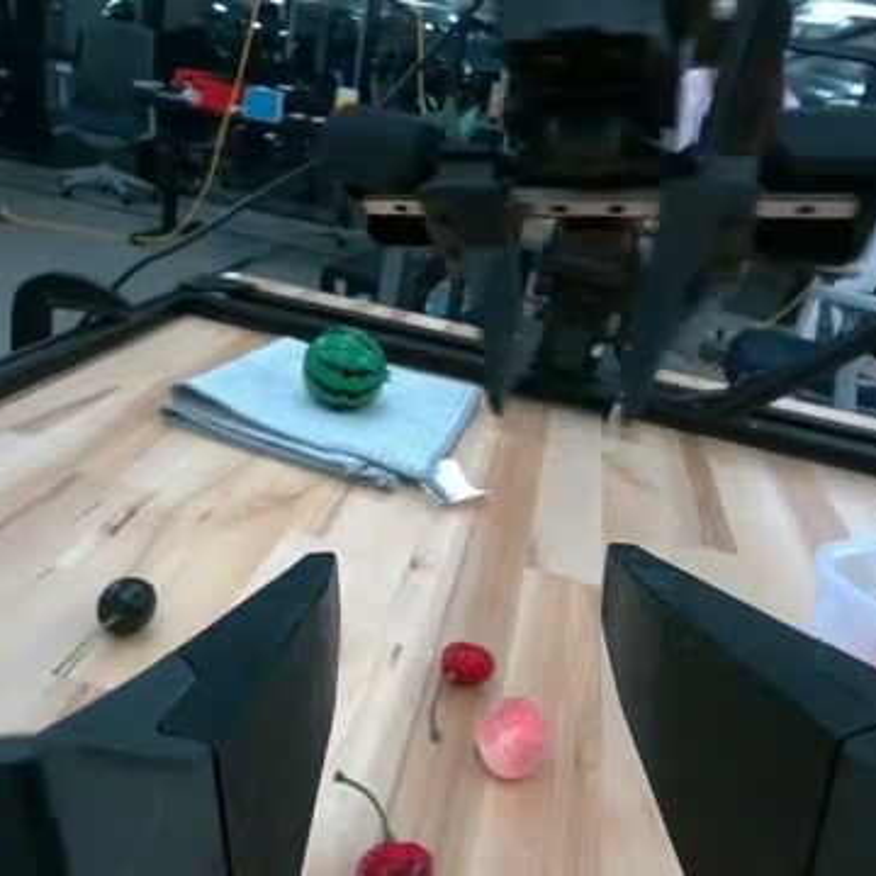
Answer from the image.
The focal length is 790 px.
1. I'd like to know the width of the green striped ball.
[a] 13.2 centimeters
[b] 61.2 centimeters
[c] 28.4 centimeters
[d] 6.1 centimeters
d
2. Give me the depth of the grey mat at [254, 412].
[a] 24.7 centimeters
[b] 54.1 centimeters
[c] 11.3 centimeters
b
3. Which one is more in the foreground, the green striped ball or the small red cherry?
[a] the green striped ball
[b] the small red cherry
b
